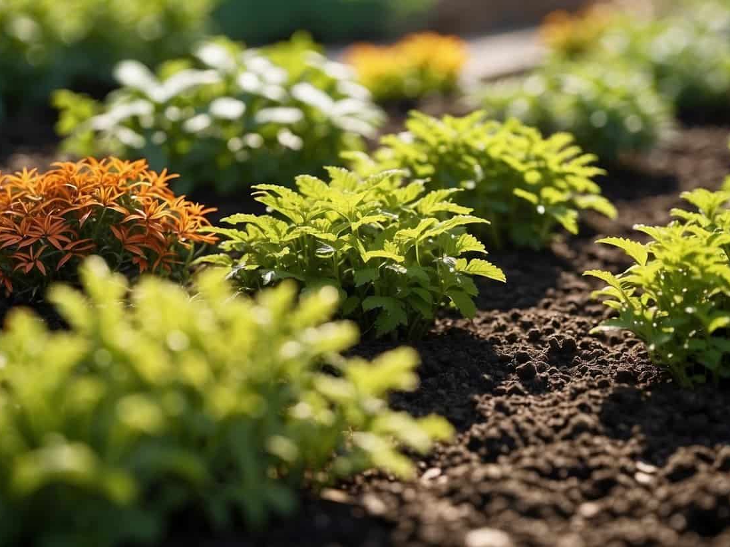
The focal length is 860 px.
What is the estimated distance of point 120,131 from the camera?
4421 mm

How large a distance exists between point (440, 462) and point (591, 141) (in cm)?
357

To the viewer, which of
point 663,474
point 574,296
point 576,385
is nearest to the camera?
point 663,474

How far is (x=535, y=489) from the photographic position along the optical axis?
96.5 inches

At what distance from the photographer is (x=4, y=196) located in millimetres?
3441

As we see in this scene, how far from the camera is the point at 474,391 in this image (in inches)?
119

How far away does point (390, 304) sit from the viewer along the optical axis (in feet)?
10.2

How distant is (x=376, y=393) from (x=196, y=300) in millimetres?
1053

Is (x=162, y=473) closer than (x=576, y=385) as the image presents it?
Yes

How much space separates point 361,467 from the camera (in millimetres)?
2254

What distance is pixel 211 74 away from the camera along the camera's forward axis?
4.48 m

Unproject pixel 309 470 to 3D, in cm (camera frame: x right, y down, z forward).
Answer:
(-16, 55, 240)

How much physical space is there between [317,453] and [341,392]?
0.23 m

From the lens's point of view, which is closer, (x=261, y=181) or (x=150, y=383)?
(x=150, y=383)

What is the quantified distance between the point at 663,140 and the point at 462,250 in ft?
11.5

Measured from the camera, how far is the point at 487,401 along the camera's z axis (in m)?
2.94

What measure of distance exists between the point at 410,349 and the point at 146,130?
208cm

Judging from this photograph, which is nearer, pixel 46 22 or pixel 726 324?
pixel 726 324

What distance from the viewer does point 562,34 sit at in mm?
8194

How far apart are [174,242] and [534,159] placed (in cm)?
176

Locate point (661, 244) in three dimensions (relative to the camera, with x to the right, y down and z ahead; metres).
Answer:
(1.03, -0.10, 3.00)

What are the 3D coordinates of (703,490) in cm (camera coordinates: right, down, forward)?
(94, 60, 240)

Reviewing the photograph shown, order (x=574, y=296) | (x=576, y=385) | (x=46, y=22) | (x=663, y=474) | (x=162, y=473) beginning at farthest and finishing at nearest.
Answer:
1. (x=46, y=22)
2. (x=574, y=296)
3. (x=576, y=385)
4. (x=663, y=474)
5. (x=162, y=473)
